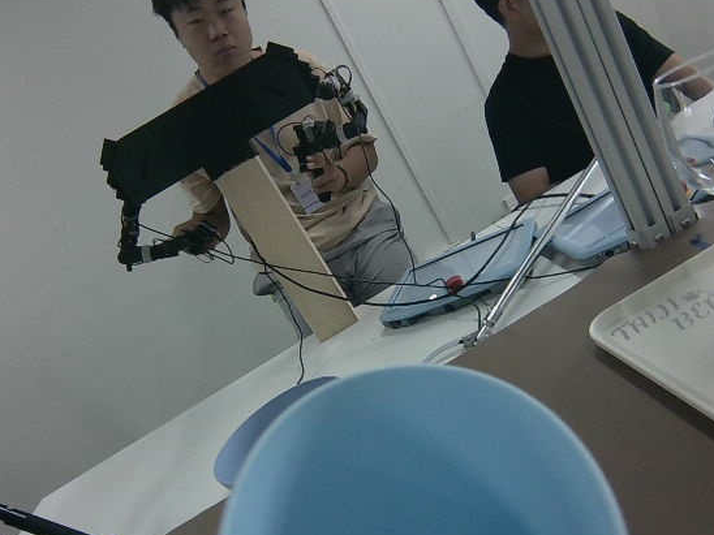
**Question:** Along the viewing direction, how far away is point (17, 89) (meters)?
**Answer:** approx. 2.19 metres

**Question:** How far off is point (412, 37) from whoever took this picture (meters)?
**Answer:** approx. 2.38 metres

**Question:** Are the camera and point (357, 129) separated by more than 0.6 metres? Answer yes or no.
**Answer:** yes

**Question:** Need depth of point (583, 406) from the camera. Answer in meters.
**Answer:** approx. 0.47 metres

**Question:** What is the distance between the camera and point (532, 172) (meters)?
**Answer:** approx. 1.50 metres

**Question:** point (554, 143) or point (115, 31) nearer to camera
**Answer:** point (554, 143)

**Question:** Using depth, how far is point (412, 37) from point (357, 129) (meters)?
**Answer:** approx. 1.28 metres

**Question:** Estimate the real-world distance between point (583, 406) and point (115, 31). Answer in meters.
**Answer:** approx. 2.24 metres

